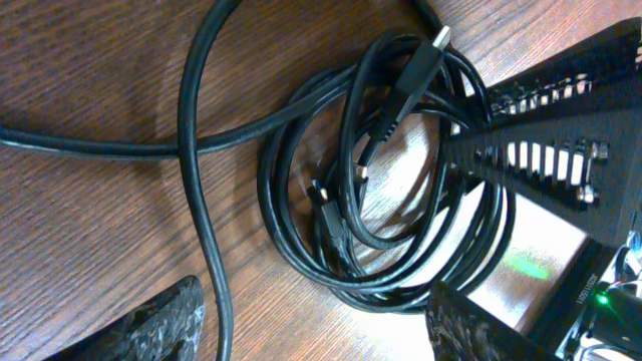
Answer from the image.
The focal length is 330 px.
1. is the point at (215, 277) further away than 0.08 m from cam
yep
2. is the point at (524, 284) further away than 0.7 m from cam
nope
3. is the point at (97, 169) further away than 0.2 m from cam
nope
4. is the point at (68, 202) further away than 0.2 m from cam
nope
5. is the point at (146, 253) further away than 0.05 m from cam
yep
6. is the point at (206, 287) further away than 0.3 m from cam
nope
